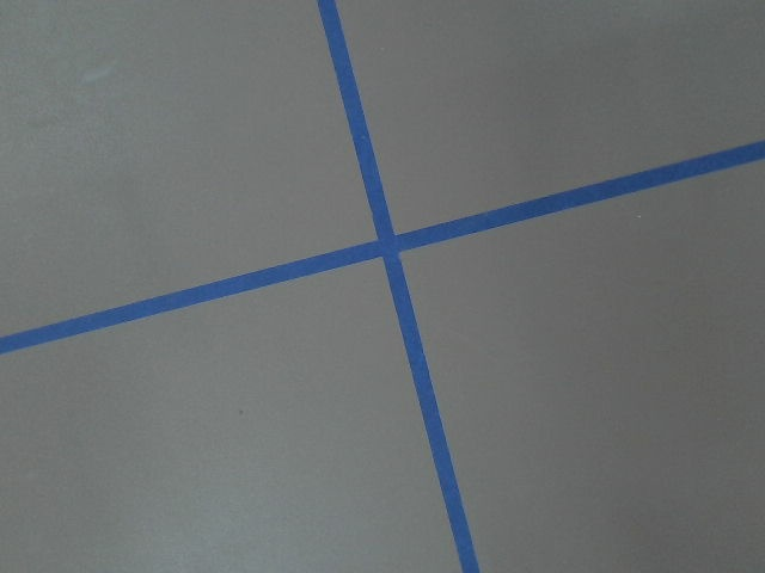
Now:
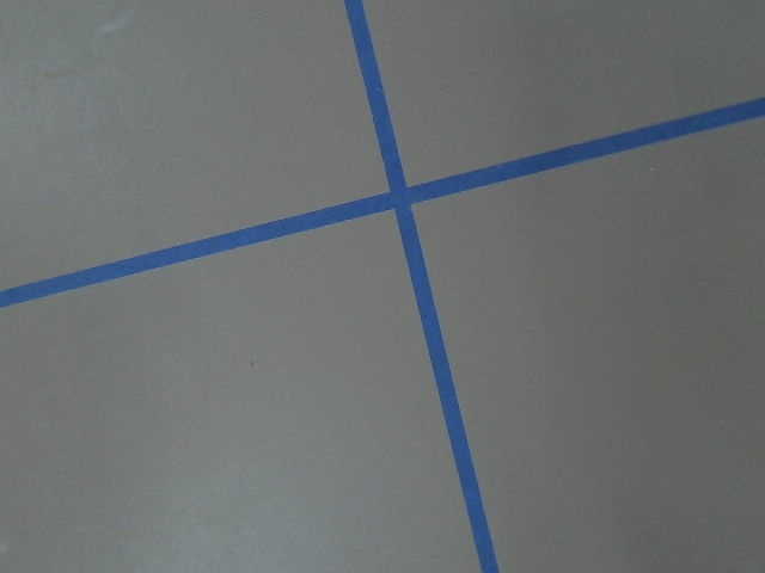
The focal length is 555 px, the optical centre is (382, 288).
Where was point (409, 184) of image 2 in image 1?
[397, 232]
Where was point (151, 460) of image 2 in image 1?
[141, 509]
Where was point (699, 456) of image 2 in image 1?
[689, 500]
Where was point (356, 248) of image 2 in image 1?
[345, 296]
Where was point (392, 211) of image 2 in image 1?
[380, 259]
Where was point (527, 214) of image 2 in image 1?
[516, 261]
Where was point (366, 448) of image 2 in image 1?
[357, 495]
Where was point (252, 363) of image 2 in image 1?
[242, 412]
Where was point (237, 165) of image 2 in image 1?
[224, 214]
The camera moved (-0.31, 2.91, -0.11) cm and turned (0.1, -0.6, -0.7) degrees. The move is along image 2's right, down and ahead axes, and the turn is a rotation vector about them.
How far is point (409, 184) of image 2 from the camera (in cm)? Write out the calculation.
In image 1: (397, 232)
Lens distortion: small
With the camera's turn undone = (397, 232) rotated by (-0.1, 0.6, 0.7) degrees = (403, 233)
Parallax in y = 233 - 184 = 49 px
Pixels from centre = 233 - 288 = -55 px
Depth = (focal length * move down - pixels from centre * move ahead) / parallax = (555 * 2.91 - (-55) * (-0.11)) / 49 = (1615.05 - 6.05) / 49 = 1609 / 49 = 32.8 cm
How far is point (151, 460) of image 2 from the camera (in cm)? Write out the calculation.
In image 1: (141, 509)
Lens distortion: small
With the camera's turn undone = (141, 509) rotated by (-0.1, 0.6, 0.7) degrees = (145, 506)
Parallax in y = 506 - 460 = 46 px
Pixels from centre = 506 - 288 = 218 px
Depth = (focal length * move down - pixels from centre * move ahead) / parallax = (555 * 2.91 - 218 * (-0.11)) / 46 = (1615.05 - (-23.98)) / 46 = 1639.03 / 46 = 35.6 cm
